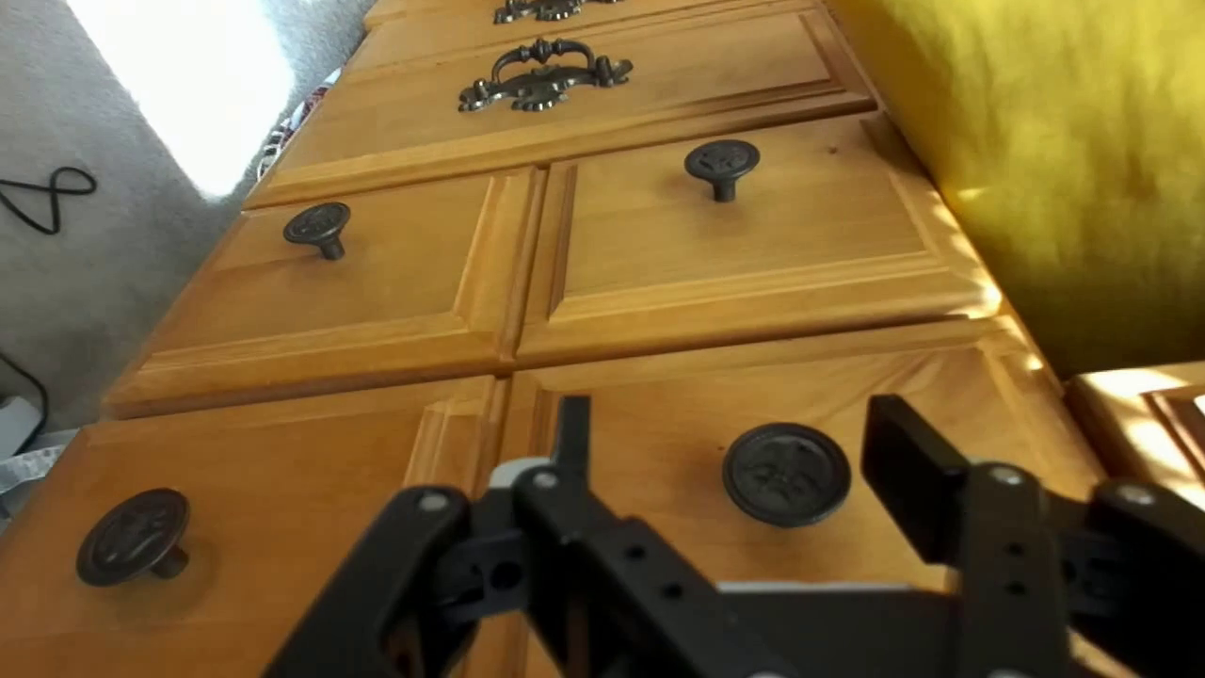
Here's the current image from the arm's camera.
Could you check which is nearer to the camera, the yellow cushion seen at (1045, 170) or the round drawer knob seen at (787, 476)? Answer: the round drawer knob
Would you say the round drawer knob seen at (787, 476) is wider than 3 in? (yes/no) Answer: no
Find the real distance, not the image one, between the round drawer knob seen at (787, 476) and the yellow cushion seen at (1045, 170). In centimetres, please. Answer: 18.2 cm
